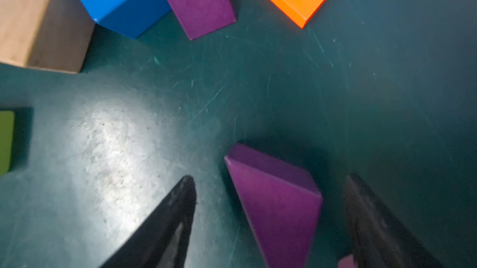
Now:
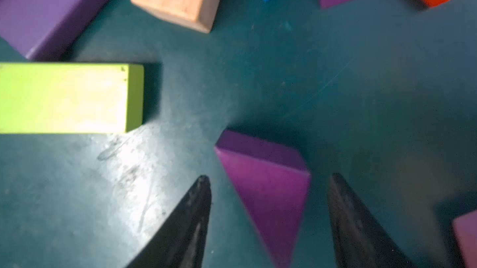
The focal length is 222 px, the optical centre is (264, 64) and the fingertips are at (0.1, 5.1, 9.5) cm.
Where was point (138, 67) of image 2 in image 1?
[4, 113]
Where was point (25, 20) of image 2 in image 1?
out of view
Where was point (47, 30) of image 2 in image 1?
out of view
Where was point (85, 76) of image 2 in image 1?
out of view
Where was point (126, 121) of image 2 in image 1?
out of view
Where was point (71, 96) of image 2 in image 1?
out of view
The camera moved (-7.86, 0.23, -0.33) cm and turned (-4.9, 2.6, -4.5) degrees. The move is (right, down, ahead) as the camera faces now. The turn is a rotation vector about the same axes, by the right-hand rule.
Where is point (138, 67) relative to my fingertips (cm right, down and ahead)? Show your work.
In image 1: (4, 113)
Lens distortion: small
Without the rotation = (4, 113) rotated by (4.9, -2.6, 4.5) degrees = (-20, 74)
Shift in x = -20 − 138 = -158 px
Pixels from centre = -20 − 264 = -284 px
Depth = (focal length × move right − pixels from centre × move ahead) ÷ shift = (222 × (-7.86) − (-284) × (-0.33)) ÷ (-158) = (-1744.92 − 93.72) ÷ (-158) = -1838.64 ÷ (-158) = 11.6 cm
Right of the camera = (x − centre x) × depth ÷ focal length = (138 − 264) × 11.6 ÷ 222 = -6.6 cm
Down from the camera = (y − centre y) × depth ÷ focal length = (67 − 64) × 11.6 ÷ 222 = 0.2 cm
From the fingertips = (right, down, depth) − fingertips = (-6.6, 0.2, 11.6) − (0.1, 5.1, 9.5) = (-6.7, -4.9, 2.1) cm
Between the fingers? no
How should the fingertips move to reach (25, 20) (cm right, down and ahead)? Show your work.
In image 1: out of view, so can't triangulate
Depth ≈ 10.5 cm
Right of the camera ≈ -11.4 cm
Down from the camera ≈ -1.9 cm
From the fingertips = (right, down, depth) − fingertips = (-11.4, -1.9, 10.5) − (0.1, 5.1, 9.5) = (-11.5, -7.0, 1.0) cm
Between the fingers? no
